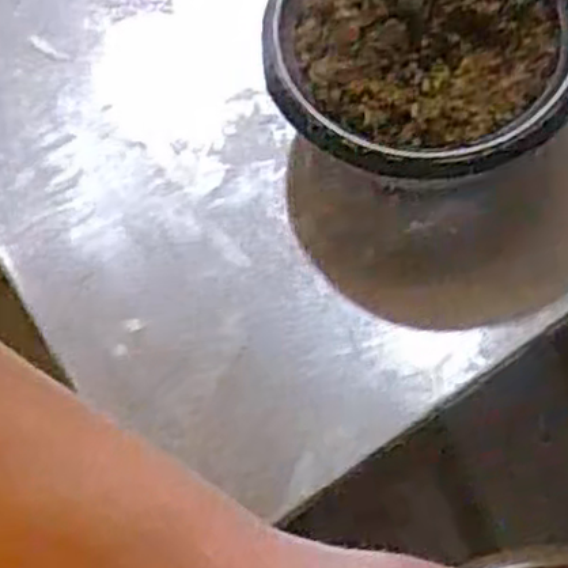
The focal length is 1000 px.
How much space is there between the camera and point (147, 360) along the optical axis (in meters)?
0.61

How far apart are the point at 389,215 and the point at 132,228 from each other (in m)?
0.17

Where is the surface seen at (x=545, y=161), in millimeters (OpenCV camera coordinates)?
(160, -76, 603)

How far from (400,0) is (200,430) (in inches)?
11.21

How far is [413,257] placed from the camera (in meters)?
0.64

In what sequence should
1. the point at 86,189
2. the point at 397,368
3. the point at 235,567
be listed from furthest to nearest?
the point at 86,189, the point at 397,368, the point at 235,567

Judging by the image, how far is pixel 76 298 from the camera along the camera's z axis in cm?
63.2

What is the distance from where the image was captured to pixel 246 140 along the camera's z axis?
2.148ft

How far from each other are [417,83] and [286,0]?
9.2 centimetres

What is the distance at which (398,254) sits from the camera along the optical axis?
2.106 ft

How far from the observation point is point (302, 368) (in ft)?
1.96

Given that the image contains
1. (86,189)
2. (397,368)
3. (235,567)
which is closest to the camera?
(235,567)

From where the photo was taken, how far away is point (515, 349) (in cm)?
59.5

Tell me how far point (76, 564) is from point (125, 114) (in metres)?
0.38

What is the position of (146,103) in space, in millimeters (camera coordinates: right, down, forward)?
(-93, -122, 673)

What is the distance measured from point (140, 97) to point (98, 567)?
389 mm

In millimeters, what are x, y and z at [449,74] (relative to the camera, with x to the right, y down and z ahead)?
(99, -126, 588)

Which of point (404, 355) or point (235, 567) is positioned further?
point (404, 355)

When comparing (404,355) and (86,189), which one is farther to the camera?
(86,189)

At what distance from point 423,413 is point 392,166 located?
0.14 metres

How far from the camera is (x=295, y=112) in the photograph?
571 mm

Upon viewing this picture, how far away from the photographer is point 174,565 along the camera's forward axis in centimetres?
35.8
